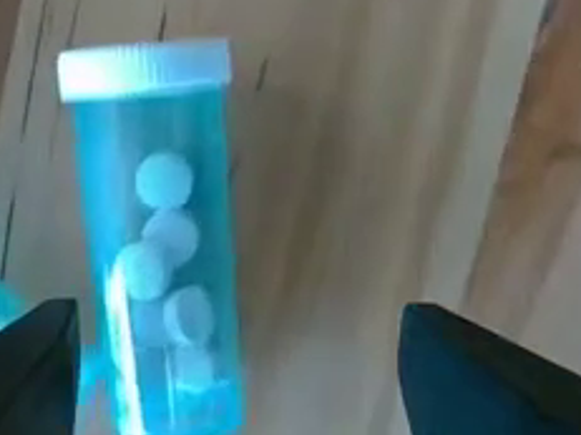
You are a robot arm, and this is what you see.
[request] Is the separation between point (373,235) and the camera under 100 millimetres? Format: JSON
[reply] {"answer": false}
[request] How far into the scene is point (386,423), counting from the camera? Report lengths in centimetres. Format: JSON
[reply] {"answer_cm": 15.6}
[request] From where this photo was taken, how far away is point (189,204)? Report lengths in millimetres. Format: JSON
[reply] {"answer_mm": 134}
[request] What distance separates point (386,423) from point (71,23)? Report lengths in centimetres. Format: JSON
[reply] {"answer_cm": 9.3}
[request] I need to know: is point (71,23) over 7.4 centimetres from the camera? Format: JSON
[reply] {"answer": true}
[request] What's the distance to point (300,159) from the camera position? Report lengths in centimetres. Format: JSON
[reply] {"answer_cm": 14.6}
